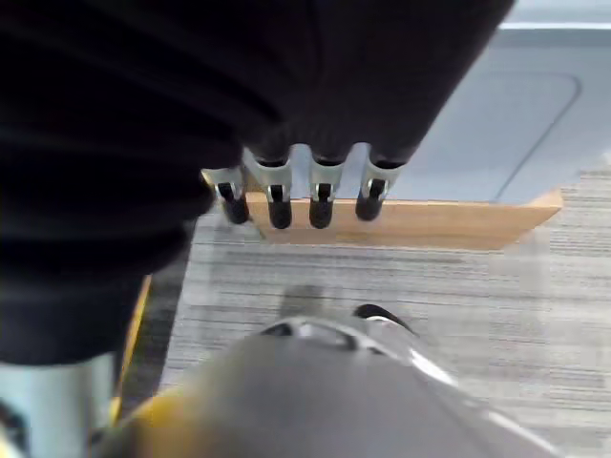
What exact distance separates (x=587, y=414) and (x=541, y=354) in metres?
0.11

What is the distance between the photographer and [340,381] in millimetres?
133

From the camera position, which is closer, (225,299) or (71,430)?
(71,430)

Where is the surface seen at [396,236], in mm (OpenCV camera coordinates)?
(214, -16, 606)

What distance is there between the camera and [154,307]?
69.8 centimetres

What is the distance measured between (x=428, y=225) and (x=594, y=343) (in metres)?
0.34

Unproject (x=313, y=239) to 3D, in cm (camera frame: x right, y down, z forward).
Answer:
(5.0, -1.1, 64.8)

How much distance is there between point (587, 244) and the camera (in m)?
0.54

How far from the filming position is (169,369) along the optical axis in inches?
25.71

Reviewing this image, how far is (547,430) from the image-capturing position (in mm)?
489

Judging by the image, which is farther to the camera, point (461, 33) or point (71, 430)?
point (71, 430)

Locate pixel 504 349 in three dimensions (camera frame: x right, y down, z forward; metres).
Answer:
(0.377, 0.186, 0.531)

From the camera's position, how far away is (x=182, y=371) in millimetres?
646

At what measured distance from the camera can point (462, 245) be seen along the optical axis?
2.001ft

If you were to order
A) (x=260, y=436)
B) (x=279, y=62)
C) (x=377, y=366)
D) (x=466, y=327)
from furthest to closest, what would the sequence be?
(x=466, y=327) > (x=377, y=366) > (x=260, y=436) > (x=279, y=62)

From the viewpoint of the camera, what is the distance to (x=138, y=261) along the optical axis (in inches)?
2.64

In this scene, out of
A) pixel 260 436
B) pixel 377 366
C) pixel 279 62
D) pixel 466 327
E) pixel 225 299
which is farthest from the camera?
pixel 225 299

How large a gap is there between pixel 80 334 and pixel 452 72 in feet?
0.37

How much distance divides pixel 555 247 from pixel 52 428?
726mm

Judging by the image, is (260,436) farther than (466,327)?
No

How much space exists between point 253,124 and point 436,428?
0.21 m

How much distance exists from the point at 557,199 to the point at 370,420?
1.742 ft

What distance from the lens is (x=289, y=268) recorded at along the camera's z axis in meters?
0.65
